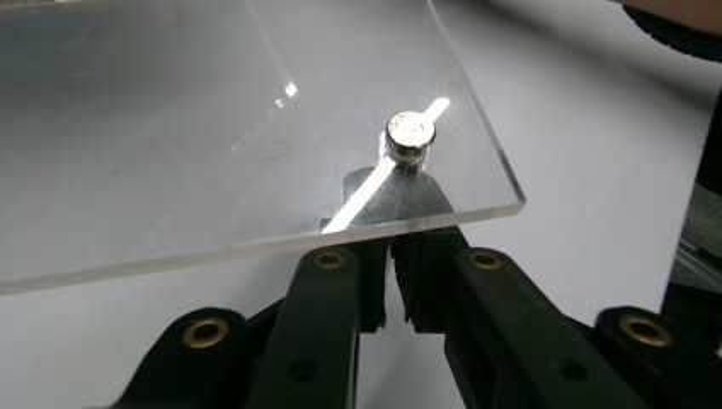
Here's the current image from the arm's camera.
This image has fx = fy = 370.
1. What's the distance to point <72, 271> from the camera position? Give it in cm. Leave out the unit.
10.3
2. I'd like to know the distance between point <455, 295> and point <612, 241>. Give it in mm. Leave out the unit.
109
